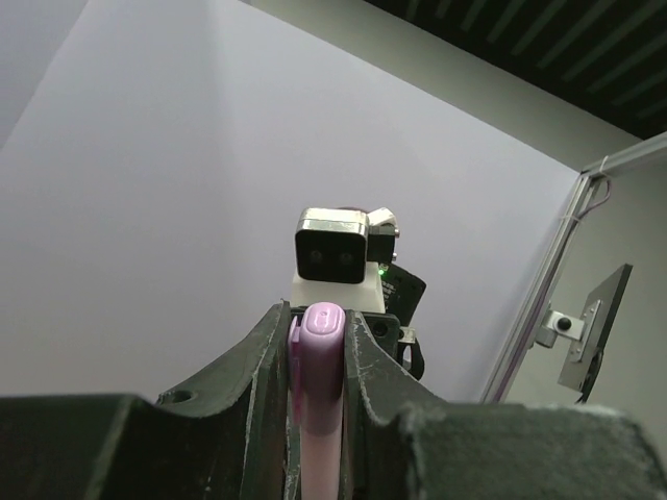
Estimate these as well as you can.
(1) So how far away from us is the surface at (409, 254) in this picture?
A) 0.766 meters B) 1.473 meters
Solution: A
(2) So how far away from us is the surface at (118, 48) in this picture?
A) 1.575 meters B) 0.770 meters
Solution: B
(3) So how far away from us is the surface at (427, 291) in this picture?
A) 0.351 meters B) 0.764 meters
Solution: B
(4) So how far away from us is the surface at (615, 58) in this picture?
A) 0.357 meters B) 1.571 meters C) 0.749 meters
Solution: B
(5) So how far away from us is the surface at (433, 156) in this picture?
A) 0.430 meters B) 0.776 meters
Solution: B
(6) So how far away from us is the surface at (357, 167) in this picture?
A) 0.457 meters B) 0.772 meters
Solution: B
